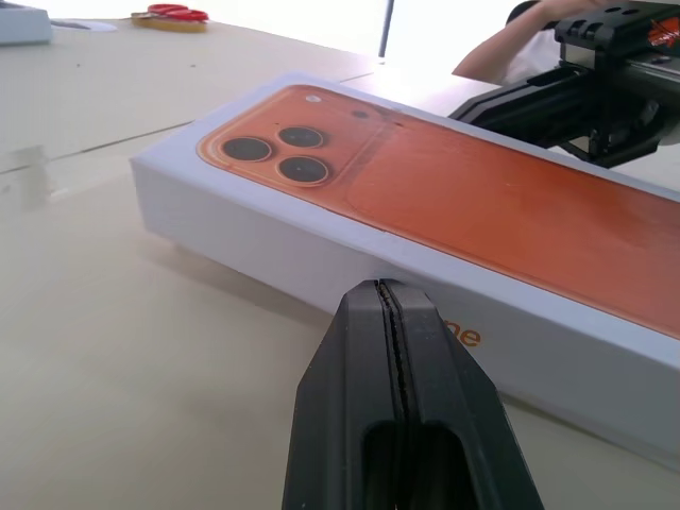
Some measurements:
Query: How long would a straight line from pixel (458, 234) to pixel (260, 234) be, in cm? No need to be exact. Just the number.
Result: 5
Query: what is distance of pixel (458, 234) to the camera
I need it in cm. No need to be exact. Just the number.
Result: 11
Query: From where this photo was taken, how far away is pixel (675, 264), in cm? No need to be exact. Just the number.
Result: 12
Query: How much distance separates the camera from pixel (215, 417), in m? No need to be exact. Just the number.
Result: 0.11
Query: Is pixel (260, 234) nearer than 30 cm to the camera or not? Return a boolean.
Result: true
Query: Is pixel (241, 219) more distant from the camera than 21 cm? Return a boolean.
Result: false
